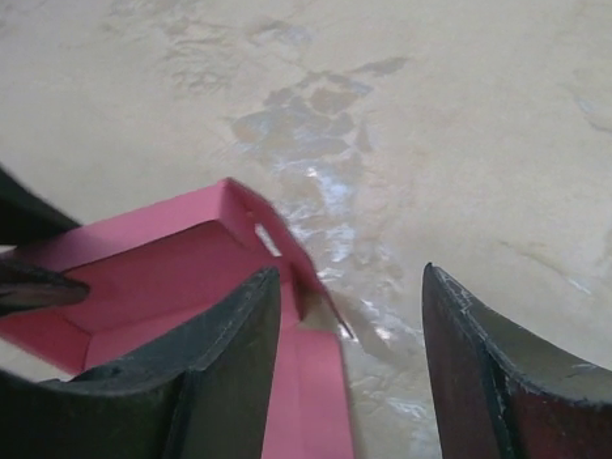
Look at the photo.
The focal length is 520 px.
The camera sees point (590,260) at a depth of 0.218m.
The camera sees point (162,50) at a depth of 0.392m.
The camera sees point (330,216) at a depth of 0.275m.
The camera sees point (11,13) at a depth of 0.496m.
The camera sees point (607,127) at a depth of 0.242m.
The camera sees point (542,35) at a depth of 0.281m.
